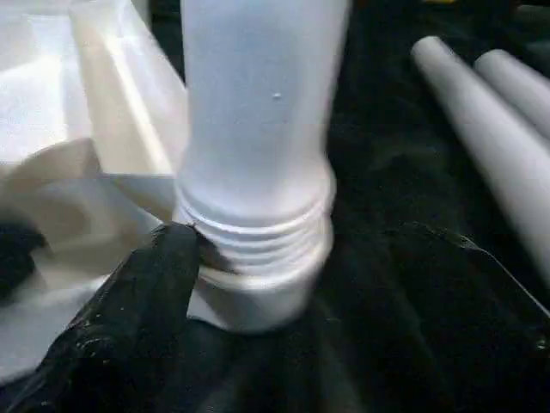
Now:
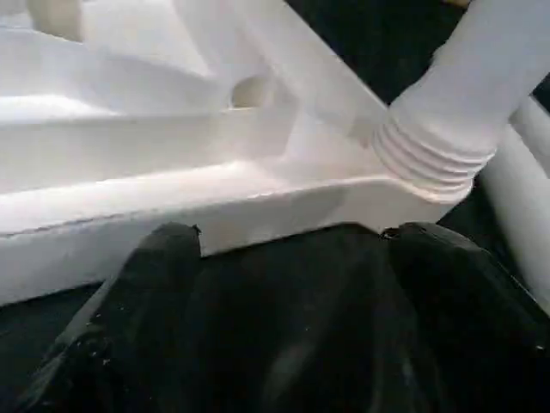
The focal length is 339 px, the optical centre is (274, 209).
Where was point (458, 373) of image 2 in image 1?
on the gripper
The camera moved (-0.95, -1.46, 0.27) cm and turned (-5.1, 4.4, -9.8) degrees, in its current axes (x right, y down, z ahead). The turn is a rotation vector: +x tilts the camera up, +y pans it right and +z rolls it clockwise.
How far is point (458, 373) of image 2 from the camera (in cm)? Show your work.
In image 1: it moves with the camera, so can't triangulate
Estimated depth ≈ 7.1 cm
